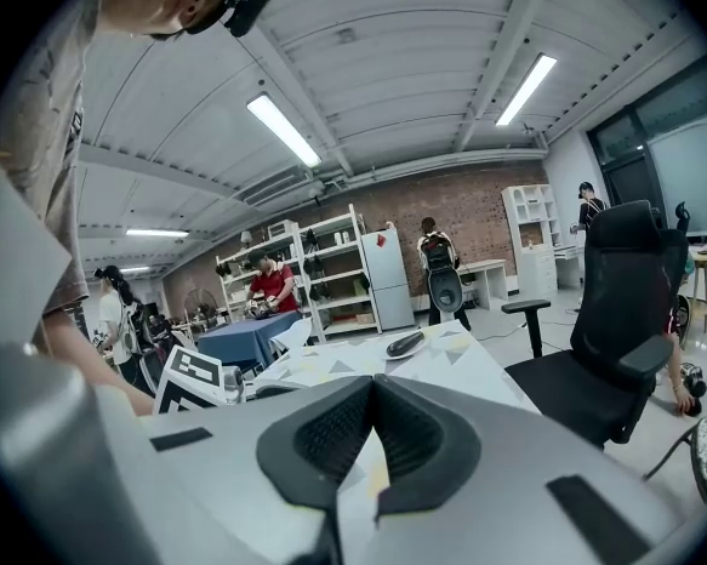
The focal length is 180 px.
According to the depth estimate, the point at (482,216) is 2.69 meters from the camera.
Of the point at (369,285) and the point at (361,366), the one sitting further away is the point at (369,285).
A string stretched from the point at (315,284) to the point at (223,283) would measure 2.08 meters.
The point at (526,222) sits 2.24 meters from the camera.
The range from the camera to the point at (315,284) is 2.91 meters.
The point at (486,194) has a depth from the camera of 2.62 meters.
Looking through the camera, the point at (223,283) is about 3.37 meters away.
